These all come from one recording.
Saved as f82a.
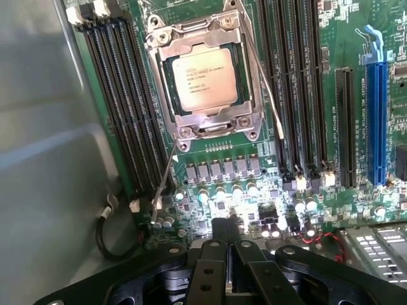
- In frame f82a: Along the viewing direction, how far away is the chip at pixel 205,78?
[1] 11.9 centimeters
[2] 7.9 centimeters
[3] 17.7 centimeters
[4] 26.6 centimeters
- 3
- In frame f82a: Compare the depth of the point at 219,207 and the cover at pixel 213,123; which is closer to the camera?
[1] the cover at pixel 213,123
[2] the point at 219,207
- 1
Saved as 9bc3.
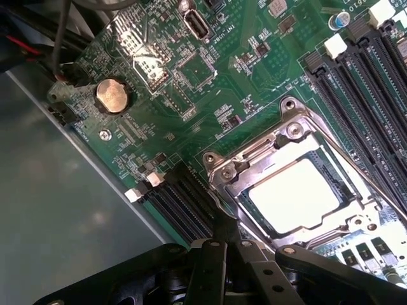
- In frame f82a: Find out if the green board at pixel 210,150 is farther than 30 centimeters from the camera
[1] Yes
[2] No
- 2
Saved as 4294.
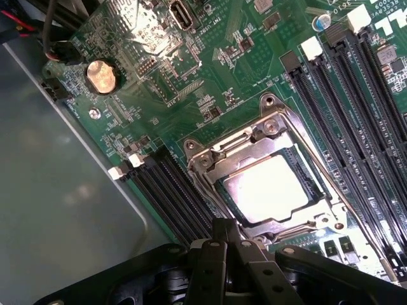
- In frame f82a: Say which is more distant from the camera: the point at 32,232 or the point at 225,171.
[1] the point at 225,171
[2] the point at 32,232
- 1
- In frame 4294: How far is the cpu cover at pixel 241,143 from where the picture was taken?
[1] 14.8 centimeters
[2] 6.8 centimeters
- 1
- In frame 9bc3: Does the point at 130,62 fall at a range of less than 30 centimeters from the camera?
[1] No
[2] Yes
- 2
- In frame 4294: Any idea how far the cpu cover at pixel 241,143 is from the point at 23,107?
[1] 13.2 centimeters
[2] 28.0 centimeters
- 1
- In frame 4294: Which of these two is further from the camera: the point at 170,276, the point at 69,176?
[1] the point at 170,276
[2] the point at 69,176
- 2
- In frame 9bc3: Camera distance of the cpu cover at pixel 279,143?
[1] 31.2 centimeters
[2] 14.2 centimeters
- 2
